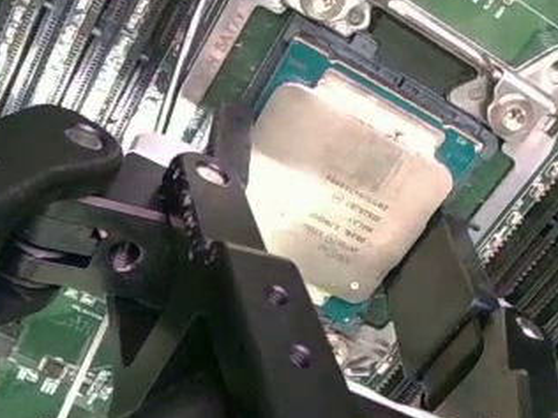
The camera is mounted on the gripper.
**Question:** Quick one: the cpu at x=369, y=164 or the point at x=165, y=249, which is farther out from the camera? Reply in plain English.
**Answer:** The cpu at x=369, y=164 is further.

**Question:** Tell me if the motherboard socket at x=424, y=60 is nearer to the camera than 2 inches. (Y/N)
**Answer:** N

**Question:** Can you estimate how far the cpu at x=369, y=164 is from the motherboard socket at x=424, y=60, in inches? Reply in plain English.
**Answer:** Looks like 1.0 inches.

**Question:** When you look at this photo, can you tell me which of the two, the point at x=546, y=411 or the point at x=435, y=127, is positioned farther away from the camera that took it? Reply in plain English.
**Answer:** the point at x=435, y=127

